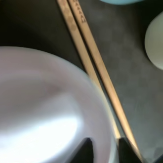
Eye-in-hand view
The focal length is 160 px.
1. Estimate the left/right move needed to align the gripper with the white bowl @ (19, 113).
Roughly 2.7 in left for the white bowl @ (19, 113).
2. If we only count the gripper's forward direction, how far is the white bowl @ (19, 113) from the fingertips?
It's 1.4 in.
